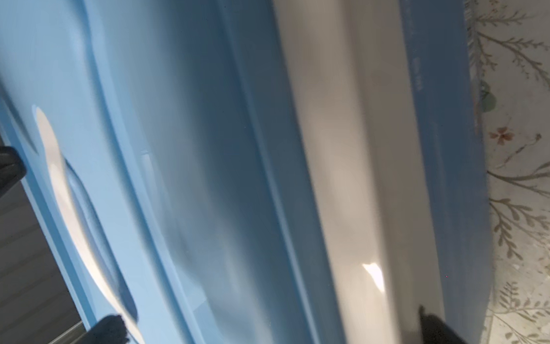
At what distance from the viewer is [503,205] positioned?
208mm

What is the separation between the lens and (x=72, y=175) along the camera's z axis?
0.123m

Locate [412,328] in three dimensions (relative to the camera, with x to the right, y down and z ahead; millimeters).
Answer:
(34, 36, 86)

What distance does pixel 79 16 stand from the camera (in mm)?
68

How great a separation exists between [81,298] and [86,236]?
0.114 m

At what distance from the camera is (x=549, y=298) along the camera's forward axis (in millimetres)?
214

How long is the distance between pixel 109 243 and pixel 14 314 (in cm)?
72.3

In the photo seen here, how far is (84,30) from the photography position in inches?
2.75

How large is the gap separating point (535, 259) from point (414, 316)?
17.3cm

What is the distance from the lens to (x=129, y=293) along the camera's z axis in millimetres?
129

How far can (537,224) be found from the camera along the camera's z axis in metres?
0.200

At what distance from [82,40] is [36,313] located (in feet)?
2.645

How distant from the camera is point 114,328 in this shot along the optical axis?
0.091m

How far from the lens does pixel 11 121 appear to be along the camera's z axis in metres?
0.165

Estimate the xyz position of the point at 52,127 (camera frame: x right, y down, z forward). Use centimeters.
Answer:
(-8.1, -1.6, 11.9)

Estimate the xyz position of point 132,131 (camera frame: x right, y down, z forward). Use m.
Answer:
(-0.034, -0.009, 0.077)
